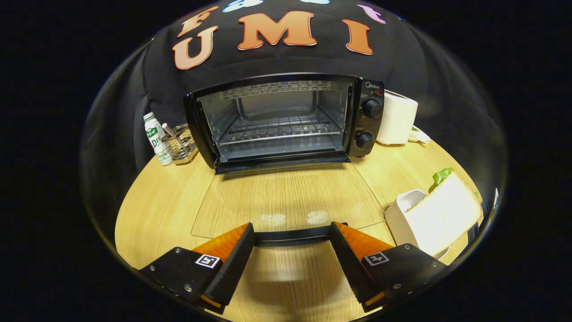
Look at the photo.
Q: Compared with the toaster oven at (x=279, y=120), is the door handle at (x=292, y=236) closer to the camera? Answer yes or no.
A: Yes.
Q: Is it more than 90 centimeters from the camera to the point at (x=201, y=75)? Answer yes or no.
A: No.
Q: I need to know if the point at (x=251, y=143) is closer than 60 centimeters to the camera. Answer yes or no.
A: Yes.
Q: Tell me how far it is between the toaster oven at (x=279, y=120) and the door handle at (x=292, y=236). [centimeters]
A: 33.0 centimeters.
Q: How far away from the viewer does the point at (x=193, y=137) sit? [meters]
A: 0.202 meters.
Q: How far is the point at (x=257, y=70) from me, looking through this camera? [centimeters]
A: 48.5 centimeters.
